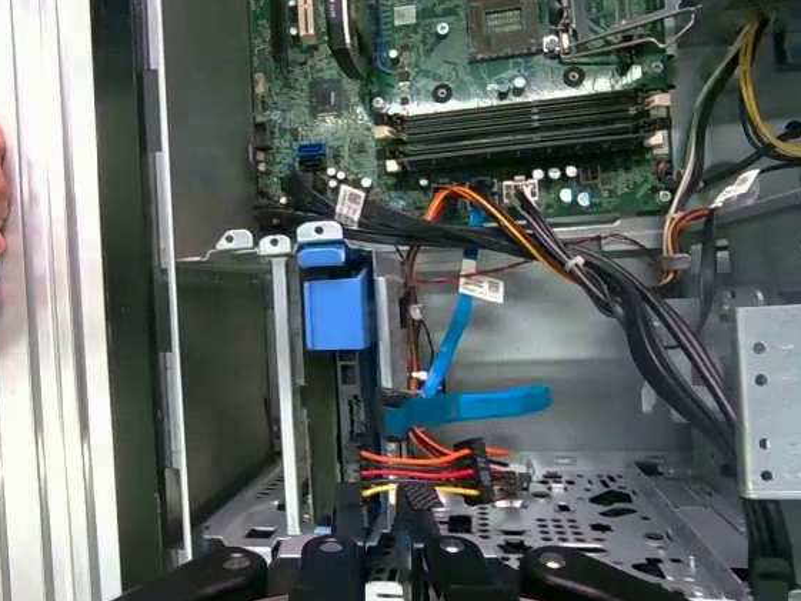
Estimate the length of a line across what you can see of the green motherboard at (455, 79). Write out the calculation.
Real span ≈ 24.6 cm
Opposite edges: (254, 79), (670, 79)
Span in the image = 670 - 254 = 416 px
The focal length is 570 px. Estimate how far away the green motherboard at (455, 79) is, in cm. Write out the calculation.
Depth = focal length · real span / span in the image = 570 · 24.6 / 416 = 33.7 cm
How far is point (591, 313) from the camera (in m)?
0.341
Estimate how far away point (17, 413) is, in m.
0.432
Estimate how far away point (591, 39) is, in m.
0.312
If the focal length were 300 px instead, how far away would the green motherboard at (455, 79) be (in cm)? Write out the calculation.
Depth = focal length · real span / span in the image = 300 · 24.6 / 416 = 17.7 cm
